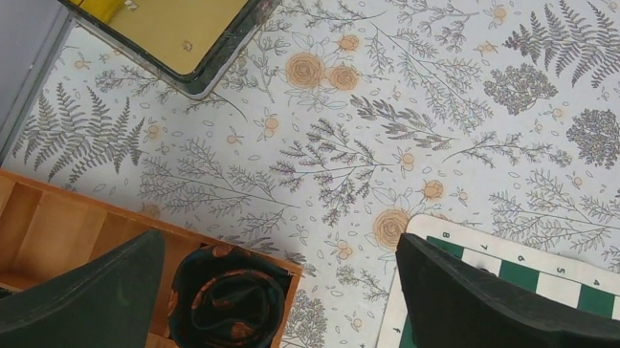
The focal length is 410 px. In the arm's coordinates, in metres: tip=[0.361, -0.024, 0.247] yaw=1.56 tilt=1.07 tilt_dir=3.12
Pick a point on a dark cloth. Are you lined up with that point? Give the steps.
Dark cloth: at (225, 304)
Spot straight below the gripper: (280, 258)
Offset right in the picture: about -0.044 m
Offset up in the picture: about -0.036 m
Picture right, in the arm's axes = (cos(yaw), sin(yaw)) = (cos(1.56), sin(1.56)) = (0.011, 1.000)
Picture up, in the arm's axes = (-sin(yaw), cos(yaw)) = (-1.000, 0.011)
Move = offset right * picture right + offset up * picture up = -0.044 * (0.011, 1.000) + (-0.036) * (-1.000, 0.011) = (0.036, -0.044) m
New position = tip + move = (0.361, -0.024) + (0.036, -0.044) = (0.397, -0.068) m
Distance to move = sqrt(0.036^2 + (-0.044)^2) = 0.057 m
Lined up (within 0.02 m)? 0.057 >= 0.02, so no
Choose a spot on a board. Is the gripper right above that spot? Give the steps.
Board: at (600, 292)
Spot straight below the gripper: (280, 258)
Offset right in the picture: about 0.300 m
Offset up in the picture: about -0.030 m
Picture right, in the arm's axes = (cos(yaw), sin(yaw)) = (cos(1.56), sin(1.56)) = (0.011, 1.000)
Picture up, in the arm's axes = (-sin(yaw), cos(yaw)) = (-1.000, 0.011)
Move = offset right * picture right + offset up * picture up = 0.300 * (0.011, 1.000) + (-0.030) * (-1.000, 0.011) = (0.033, 0.300) m
New position = tip + move = (0.361, -0.024) + (0.033, 0.300) = (0.394, 0.276) m
Distance to move = sqrt(0.033^2 + 0.300^2) = 0.302 m
Lined up (within 0.02 m)? 0.302 >= 0.02, so no
